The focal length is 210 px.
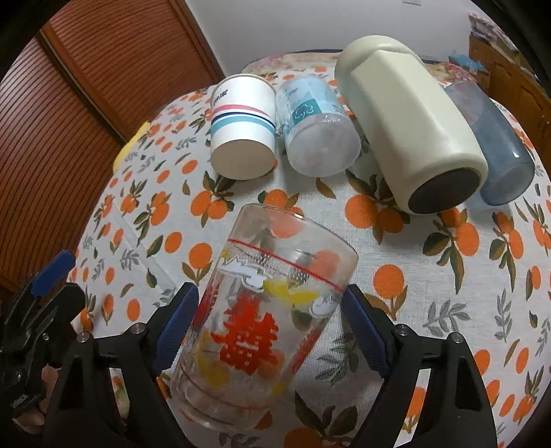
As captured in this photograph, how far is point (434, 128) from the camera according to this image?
0.074 meters

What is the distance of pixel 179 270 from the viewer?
161 millimetres

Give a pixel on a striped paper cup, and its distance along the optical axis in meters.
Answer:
(245, 128), 0.141 meters

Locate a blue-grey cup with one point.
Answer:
(492, 138)

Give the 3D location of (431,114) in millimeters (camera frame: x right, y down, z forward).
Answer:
(85, -60, 75)

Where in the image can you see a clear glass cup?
(262, 310)

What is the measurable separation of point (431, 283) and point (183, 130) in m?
0.344

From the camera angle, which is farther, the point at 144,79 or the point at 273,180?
the point at 144,79

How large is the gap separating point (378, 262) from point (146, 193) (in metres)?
0.254

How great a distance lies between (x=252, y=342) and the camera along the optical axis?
75 millimetres

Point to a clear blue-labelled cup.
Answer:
(317, 128)

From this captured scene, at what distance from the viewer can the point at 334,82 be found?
22.9 cm

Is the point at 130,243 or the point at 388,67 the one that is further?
the point at 130,243

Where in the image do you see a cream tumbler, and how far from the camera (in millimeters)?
(410, 131), 85 millimeters

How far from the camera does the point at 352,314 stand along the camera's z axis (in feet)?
0.316

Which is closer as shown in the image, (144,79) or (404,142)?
(404,142)

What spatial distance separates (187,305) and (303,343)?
0.058 meters

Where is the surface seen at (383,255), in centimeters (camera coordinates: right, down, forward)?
(7.3, 1.7, 12.2)

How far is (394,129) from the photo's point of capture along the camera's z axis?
9.3cm

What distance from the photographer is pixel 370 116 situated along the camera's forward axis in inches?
4.46

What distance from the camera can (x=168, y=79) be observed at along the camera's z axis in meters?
0.726
